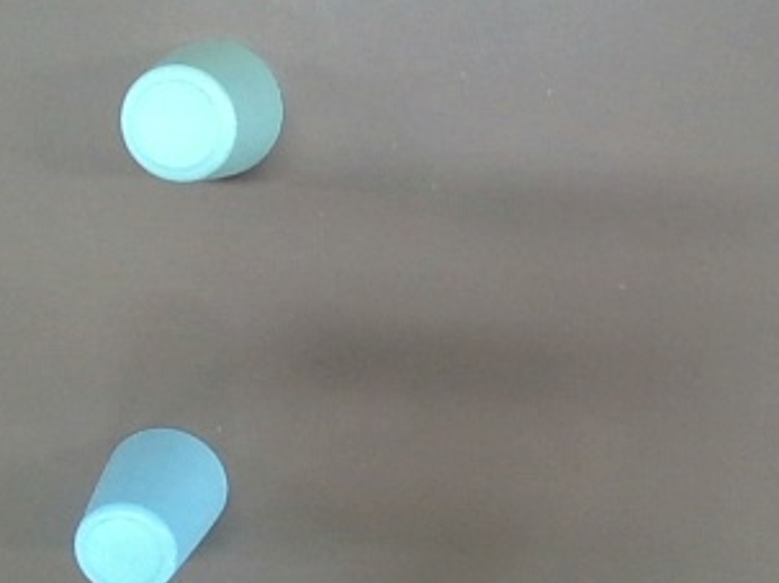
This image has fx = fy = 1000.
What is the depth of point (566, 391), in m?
0.59
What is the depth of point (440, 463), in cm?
60.8
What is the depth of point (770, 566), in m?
0.62
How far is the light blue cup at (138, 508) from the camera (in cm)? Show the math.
Real size: about 6.5 cm
Opposite edges: (96, 487), (201, 540)
Apparent size = sqrt((201 - 96)^2 + (540 - 487)^2) = 118 px
Distance = focal length * real size / apparent size = 1000 * 6.5 / 118 = 55.1 cm
